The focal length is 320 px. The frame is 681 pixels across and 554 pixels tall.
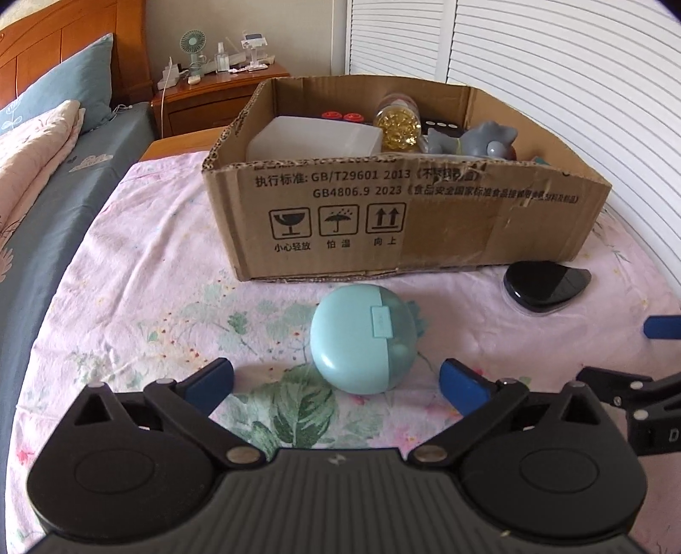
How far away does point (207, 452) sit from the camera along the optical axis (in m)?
0.060

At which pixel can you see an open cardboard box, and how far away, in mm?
(426, 217), 158 mm

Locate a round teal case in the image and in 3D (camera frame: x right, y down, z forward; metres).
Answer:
(363, 338), at (0.012, 0.023, 0.139)

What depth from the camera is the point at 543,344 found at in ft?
0.510

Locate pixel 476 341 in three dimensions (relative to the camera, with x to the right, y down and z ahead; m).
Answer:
(0.076, 0.030, 0.159)

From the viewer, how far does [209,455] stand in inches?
2.36

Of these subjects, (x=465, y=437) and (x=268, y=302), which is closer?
(x=465, y=437)

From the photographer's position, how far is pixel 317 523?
0.042 meters

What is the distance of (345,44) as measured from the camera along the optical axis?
3.638 feet

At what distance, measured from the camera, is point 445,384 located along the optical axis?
13.1 centimetres

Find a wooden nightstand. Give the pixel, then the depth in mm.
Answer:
(213, 92), 819 mm

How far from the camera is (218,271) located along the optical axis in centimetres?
19.3

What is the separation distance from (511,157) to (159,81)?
48.33 inches

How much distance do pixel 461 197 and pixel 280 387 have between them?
13.0 cm

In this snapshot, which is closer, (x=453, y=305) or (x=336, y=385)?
(x=336, y=385)

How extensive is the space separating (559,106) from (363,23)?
950mm

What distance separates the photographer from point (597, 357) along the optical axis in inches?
5.78

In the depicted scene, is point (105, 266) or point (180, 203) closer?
point (105, 266)

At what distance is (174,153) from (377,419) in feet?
1.176

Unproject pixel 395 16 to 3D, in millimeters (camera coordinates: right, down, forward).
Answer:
(190, -860, 724)

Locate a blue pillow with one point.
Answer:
(64, 90)
